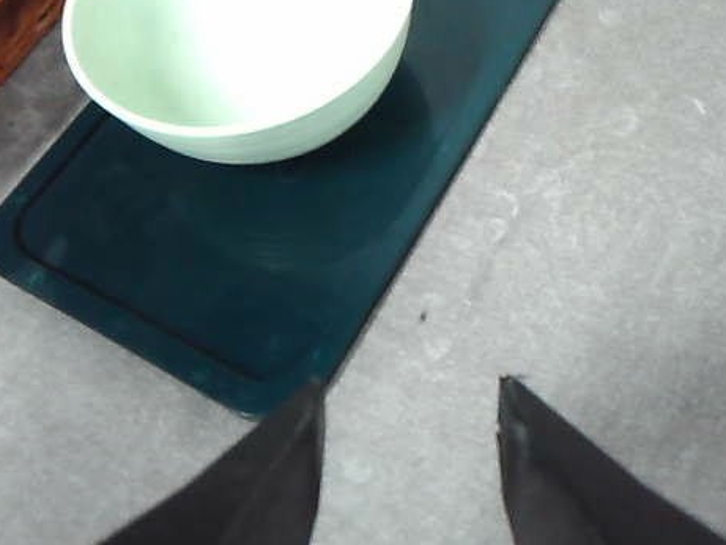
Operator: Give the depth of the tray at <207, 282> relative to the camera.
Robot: 28.5 cm
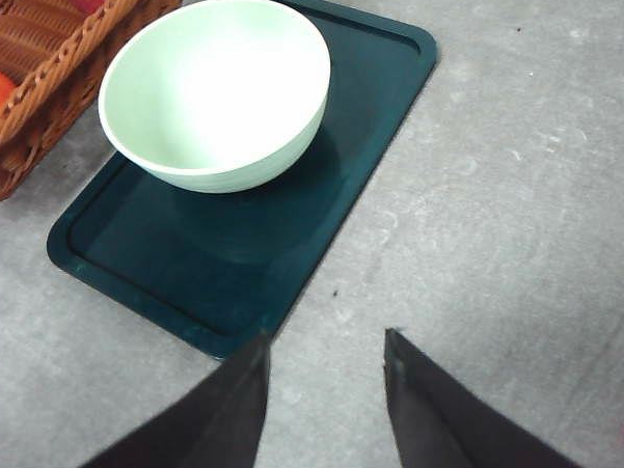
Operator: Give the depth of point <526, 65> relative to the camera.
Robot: 32.4 cm
